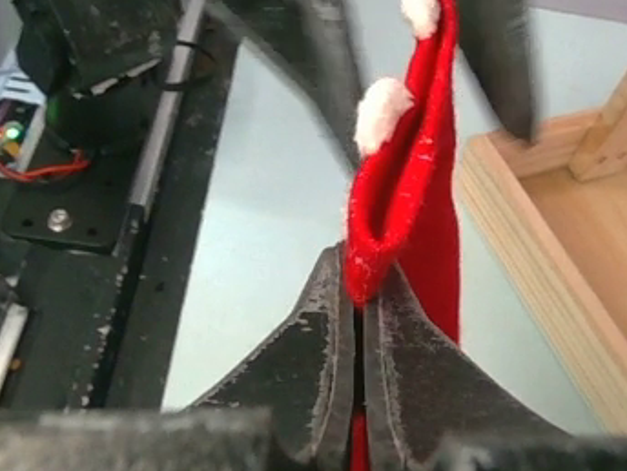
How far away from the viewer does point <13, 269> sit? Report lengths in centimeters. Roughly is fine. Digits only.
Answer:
49
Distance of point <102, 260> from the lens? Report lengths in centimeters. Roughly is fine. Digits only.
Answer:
50
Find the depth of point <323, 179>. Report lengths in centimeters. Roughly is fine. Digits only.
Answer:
57
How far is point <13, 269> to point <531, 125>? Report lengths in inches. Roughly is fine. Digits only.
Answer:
16
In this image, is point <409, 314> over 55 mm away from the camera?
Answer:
yes
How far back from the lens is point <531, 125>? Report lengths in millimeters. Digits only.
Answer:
161
